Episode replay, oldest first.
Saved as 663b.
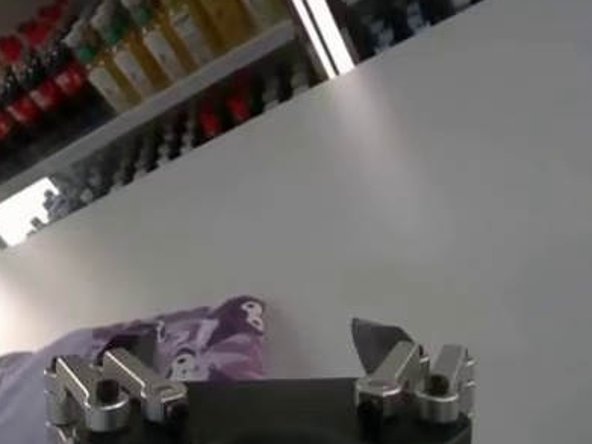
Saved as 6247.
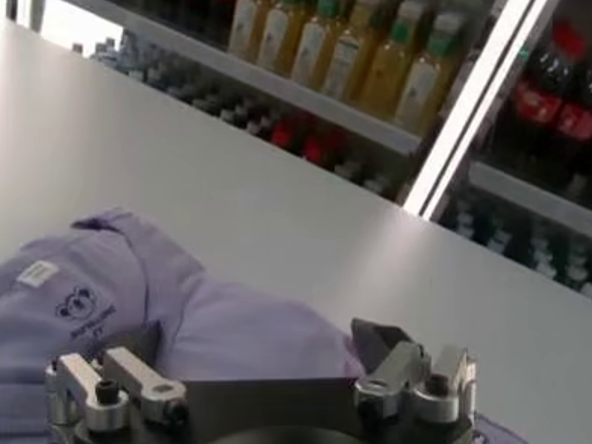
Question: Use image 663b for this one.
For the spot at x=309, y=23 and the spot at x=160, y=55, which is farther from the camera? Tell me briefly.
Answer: I'd go with the spot at x=160, y=55.

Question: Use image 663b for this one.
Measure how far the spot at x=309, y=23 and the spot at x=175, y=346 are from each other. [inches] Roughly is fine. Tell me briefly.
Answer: 29 inches

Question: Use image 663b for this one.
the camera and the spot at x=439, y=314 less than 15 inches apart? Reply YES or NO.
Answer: YES.

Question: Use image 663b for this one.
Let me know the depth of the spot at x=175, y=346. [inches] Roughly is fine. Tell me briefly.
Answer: 11 inches from the camera.

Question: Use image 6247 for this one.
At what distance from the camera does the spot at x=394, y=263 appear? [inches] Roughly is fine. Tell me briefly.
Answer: It's 14 inches away.

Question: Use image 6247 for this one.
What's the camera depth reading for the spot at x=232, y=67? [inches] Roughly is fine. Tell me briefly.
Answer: 39 inches or so.

